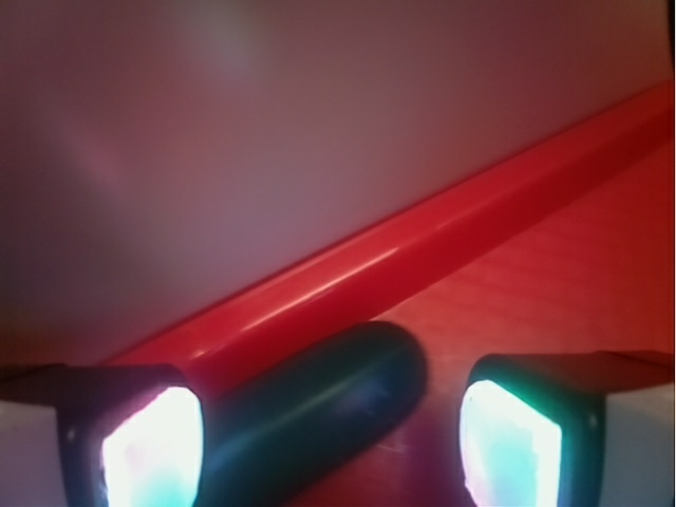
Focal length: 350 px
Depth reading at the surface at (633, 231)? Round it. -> 11 cm.
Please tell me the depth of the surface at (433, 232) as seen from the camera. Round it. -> 10 cm.
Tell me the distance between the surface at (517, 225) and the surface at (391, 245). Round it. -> 5 cm.
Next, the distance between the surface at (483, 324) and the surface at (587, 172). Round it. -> 7 cm.
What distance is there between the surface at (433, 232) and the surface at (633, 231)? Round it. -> 8 cm.
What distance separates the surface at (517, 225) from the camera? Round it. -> 11 cm.
